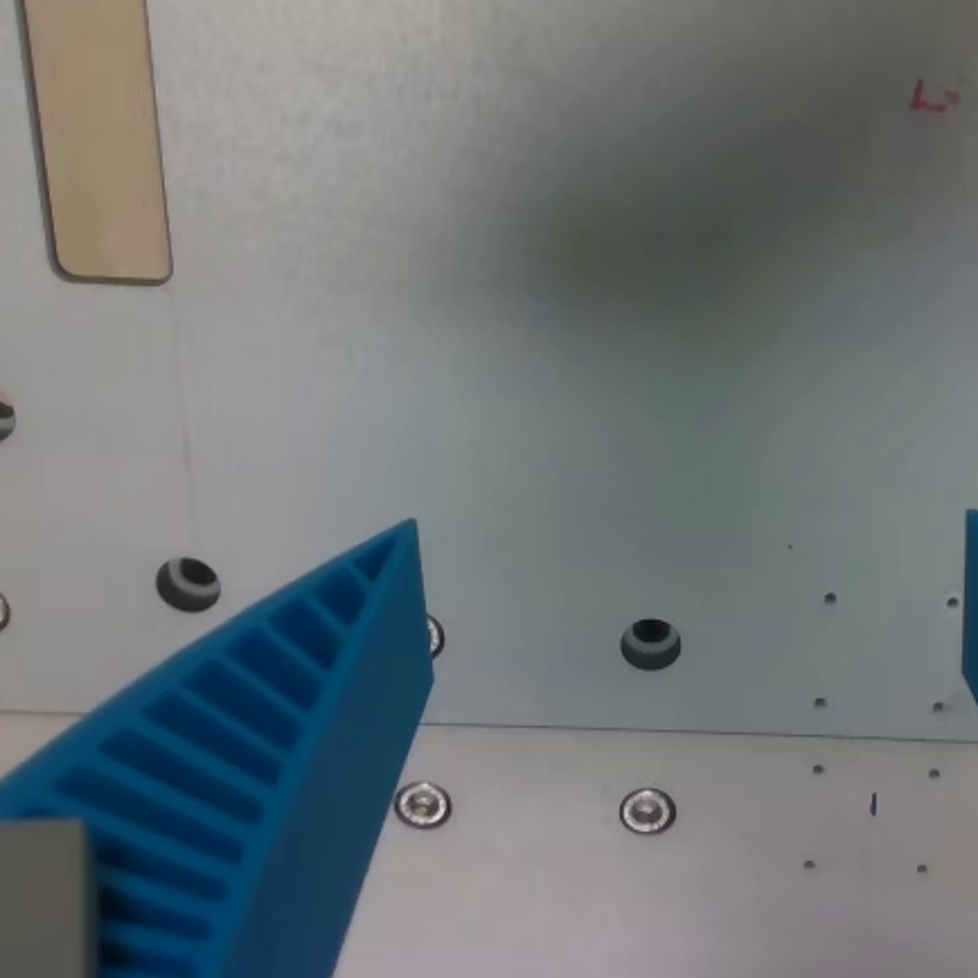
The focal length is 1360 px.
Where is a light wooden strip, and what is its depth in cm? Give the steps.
Location: (93, 89)
Edges: (30, 96), (151, 84)
Apparent span = sqrt((151 - 30)**2 + (96 - 84)**2) = 122 px
Real span ~ 3.0 cm
Depth = focal length * real span / apparent span = 1360 * 3.0 / 122 = 33.4 cm
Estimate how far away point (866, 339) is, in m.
0.37
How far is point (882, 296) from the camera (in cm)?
36.4
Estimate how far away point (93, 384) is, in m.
0.37
